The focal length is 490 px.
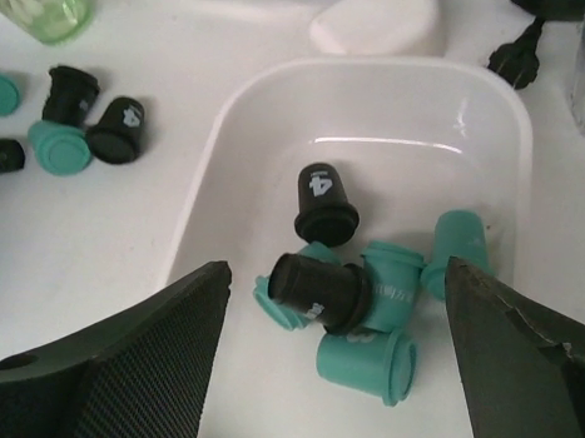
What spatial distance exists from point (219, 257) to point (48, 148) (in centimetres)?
16.1

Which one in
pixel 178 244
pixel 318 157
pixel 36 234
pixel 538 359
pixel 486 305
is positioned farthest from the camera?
pixel 36 234

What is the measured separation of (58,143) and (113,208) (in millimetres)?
59

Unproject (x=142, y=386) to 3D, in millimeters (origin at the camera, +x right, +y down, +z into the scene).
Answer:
(-27, 30, 92)

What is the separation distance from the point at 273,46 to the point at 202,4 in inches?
3.52

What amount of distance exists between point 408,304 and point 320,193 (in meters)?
0.078

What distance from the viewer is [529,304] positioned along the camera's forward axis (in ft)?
0.330

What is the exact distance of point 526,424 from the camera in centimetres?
8.3

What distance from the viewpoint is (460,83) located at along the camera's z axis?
253mm

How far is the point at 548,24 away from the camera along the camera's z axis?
12.42 inches

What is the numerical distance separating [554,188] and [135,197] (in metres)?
0.269

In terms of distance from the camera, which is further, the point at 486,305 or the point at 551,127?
the point at 551,127

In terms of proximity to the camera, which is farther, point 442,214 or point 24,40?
point 24,40

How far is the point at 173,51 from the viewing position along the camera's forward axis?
40.2 cm

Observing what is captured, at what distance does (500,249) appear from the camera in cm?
25.0

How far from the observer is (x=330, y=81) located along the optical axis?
0.928 ft

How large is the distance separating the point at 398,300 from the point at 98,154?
233 millimetres

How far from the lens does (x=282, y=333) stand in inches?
10.95

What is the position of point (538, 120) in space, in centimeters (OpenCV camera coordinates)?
(15.1, -6.1, 29.0)

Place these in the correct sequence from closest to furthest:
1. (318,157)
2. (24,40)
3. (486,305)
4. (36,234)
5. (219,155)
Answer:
1. (486,305)
2. (219,155)
3. (318,157)
4. (36,234)
5. (24,40)

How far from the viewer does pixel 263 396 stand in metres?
0.266

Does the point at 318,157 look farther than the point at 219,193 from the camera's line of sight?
Yes

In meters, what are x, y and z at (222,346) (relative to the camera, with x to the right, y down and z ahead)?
(-0.039, 0.072, 0.283)
